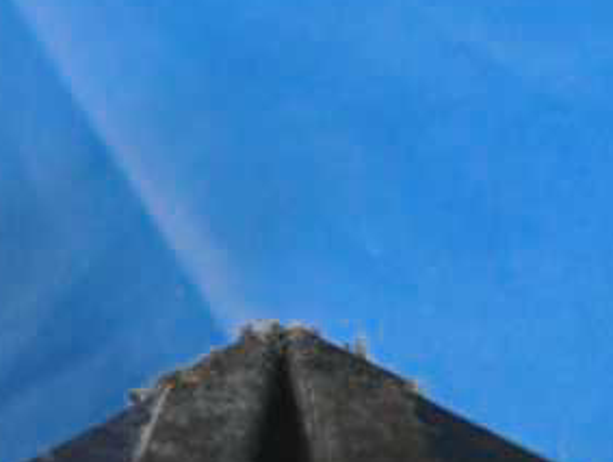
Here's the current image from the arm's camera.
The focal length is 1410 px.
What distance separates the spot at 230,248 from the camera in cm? 34.2 cm
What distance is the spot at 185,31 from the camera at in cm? 35.9 cm
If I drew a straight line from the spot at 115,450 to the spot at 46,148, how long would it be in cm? 24.7 cm
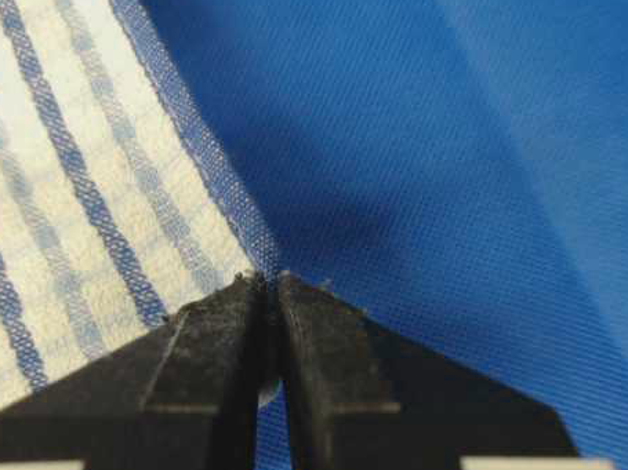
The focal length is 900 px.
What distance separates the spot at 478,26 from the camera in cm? 22.2 cm
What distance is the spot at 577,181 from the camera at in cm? 21.5 cm
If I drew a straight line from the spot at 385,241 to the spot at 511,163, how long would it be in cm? 3.6 cm
